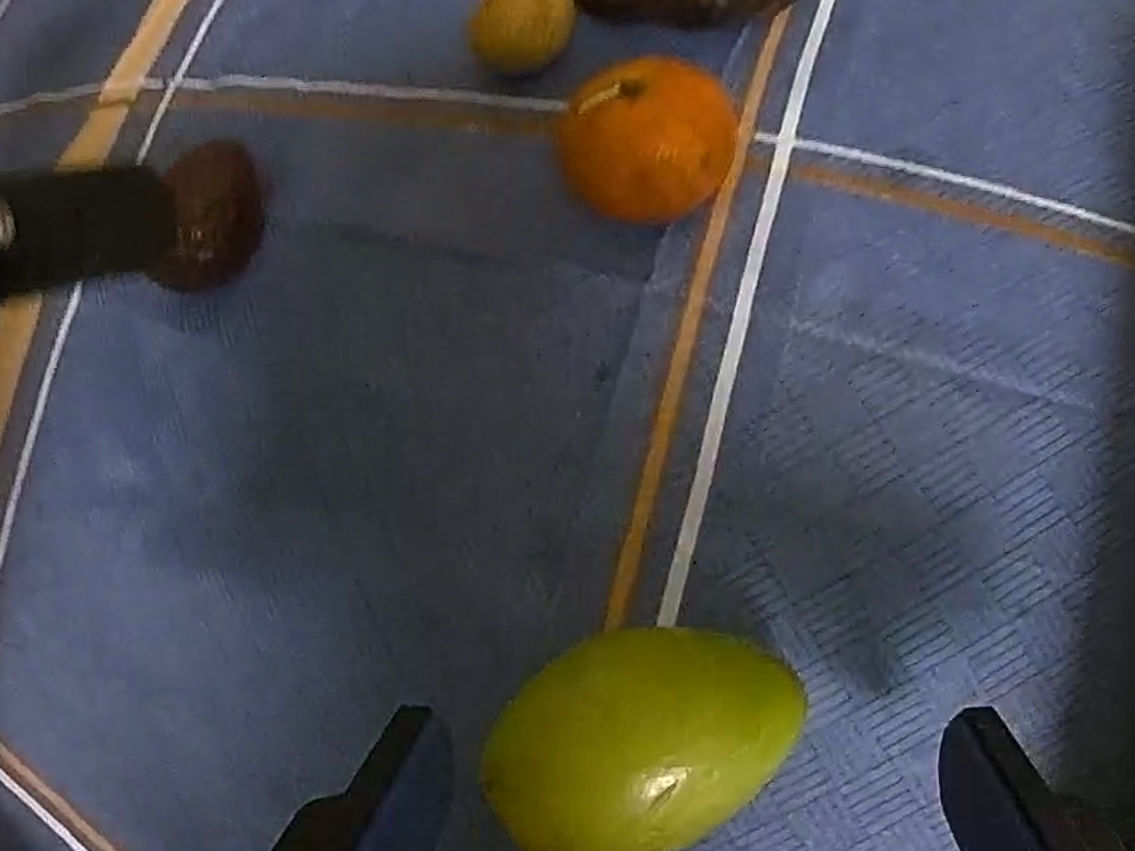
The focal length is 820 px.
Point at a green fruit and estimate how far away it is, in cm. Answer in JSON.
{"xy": [638, 742], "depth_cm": 11.5}
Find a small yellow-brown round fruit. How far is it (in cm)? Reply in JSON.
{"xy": [527, 14], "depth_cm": 16.4}
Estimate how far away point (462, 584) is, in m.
0.158
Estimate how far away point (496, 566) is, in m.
0.158
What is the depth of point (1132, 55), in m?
0.158
